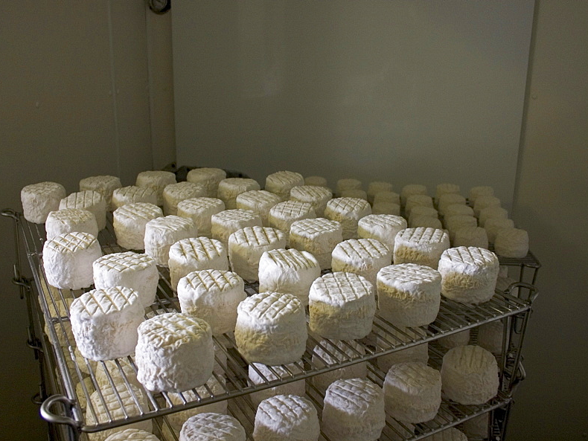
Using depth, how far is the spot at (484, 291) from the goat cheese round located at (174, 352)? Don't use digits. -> fifteen inches
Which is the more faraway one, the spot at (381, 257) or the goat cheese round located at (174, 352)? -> the spot at (381, 257)
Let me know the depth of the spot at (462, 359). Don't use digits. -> forty inches
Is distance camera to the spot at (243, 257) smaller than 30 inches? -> no
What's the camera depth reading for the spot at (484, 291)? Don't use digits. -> thirty-eight inches
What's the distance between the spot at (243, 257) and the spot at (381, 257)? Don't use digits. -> six inches
